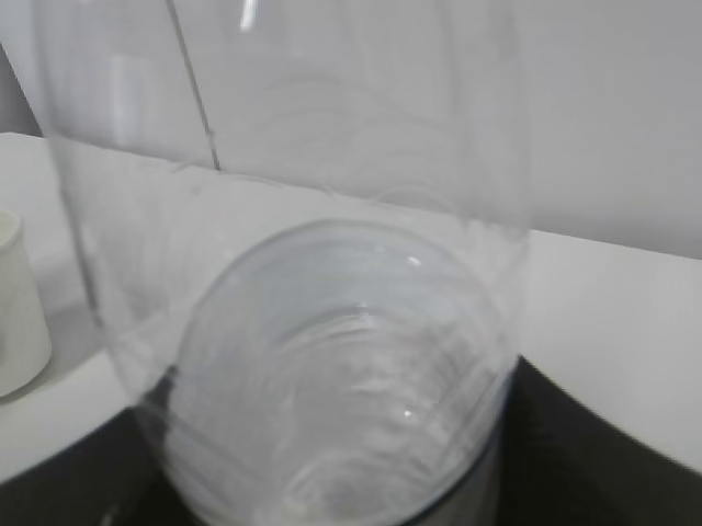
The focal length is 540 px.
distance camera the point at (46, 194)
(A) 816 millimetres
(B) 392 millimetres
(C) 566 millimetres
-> (C)
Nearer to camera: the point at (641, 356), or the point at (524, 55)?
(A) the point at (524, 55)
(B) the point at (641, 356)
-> (B)
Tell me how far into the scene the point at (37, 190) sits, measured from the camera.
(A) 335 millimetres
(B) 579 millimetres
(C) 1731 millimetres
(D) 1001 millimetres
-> (B)
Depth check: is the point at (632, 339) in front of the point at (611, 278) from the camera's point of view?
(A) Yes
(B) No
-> (A)
